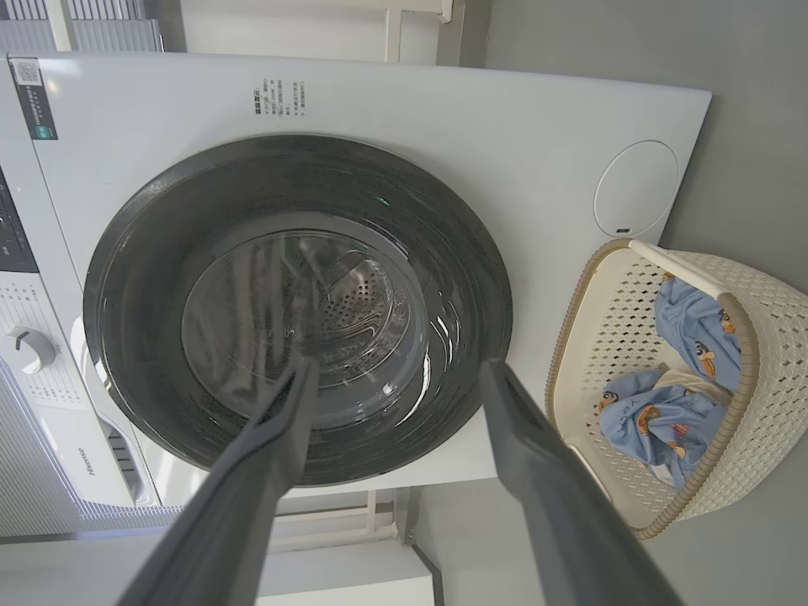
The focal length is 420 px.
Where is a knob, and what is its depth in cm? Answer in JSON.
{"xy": [26, 348], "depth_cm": 44.1}
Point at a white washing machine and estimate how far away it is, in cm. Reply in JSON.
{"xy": [216, 211], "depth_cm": 37.6}
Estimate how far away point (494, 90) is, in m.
0.39
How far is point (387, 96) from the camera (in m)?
0.38
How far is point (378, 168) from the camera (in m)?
0.37
